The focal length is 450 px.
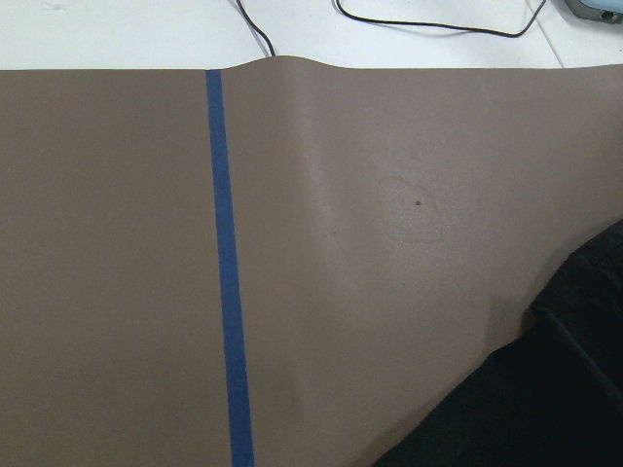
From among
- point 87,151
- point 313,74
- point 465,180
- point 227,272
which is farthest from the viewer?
point 313,74

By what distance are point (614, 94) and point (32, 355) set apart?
1.431 ft

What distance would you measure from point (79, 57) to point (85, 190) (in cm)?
25.0

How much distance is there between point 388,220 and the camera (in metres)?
0.277

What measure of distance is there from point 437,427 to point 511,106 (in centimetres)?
23.9

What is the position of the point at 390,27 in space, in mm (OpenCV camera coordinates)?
(91, -242, 524)

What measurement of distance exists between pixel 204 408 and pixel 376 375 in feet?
0.283

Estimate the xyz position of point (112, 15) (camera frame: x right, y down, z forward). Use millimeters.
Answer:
(-207, -229, 468)

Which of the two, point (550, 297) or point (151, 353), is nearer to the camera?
point (151, 353)

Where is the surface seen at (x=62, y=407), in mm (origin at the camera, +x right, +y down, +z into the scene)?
(-114, 78, 206)

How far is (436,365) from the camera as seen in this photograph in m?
0.240

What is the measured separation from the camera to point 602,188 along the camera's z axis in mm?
313

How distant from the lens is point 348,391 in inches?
8.95

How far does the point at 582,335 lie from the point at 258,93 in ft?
0.816

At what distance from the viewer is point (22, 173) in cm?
25.6

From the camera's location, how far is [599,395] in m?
0.240

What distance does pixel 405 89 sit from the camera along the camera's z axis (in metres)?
0.329

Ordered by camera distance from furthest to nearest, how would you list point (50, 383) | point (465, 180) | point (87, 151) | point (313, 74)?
point (313, 74) > point (465, 180) > point (87, 151) > point (50, 383)

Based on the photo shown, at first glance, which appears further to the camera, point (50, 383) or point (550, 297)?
point (550, 297)

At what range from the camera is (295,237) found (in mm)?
262

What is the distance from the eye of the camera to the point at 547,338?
0.246 metres

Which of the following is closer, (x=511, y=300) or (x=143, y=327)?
(x=143, y=327)

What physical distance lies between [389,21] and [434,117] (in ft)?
0.870
